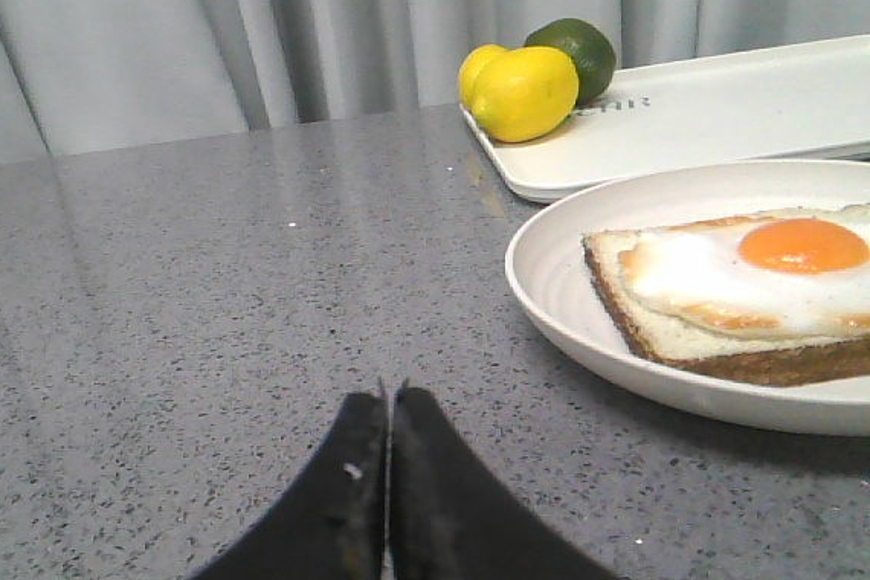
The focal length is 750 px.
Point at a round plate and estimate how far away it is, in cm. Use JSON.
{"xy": [545, 267], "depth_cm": 31.8}
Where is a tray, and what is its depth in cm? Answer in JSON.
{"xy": [789, 99], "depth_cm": 53.3}
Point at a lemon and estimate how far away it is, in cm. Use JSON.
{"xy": [525, 92], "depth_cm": 50.3}
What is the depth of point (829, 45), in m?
0.631
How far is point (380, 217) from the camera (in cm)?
44.2
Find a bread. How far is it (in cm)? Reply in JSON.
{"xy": [661, 338], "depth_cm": 24.7}
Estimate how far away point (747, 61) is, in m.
0.635
